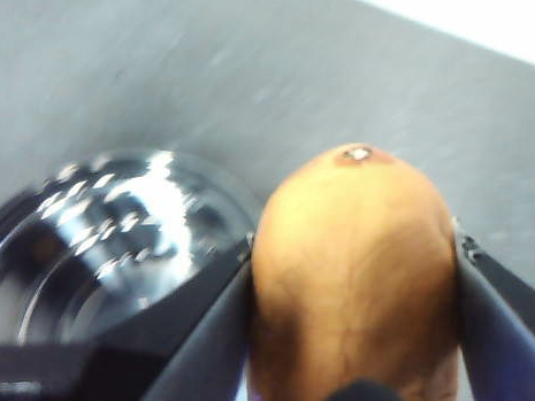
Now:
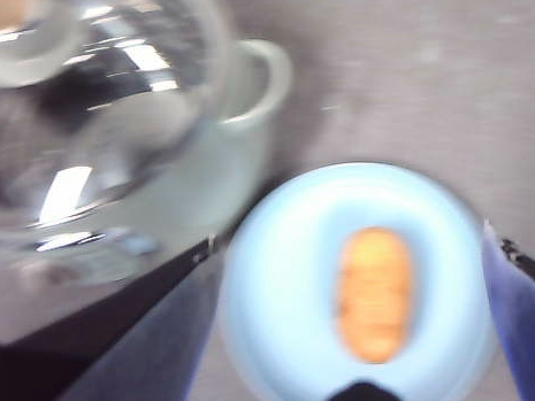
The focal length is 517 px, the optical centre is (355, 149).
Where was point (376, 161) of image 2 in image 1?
hidden
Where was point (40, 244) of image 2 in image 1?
out of view
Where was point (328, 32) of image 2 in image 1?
hidden
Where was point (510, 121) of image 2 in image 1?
hidden
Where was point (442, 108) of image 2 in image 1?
hidden
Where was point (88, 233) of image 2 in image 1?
out of view
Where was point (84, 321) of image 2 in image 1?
on the gripper
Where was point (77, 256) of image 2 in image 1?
out of view
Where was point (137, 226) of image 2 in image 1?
out of view
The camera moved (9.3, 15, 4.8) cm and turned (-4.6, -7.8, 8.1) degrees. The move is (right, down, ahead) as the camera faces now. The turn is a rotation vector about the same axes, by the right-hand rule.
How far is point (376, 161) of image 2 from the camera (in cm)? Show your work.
Same point in image 1: hidden, so can't triangulate
Depth by eye: about 45.7 cm
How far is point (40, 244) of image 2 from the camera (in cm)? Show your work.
Same point in image 1: out of view, so can't triangulate
Depth by eye: about 31.5 cm
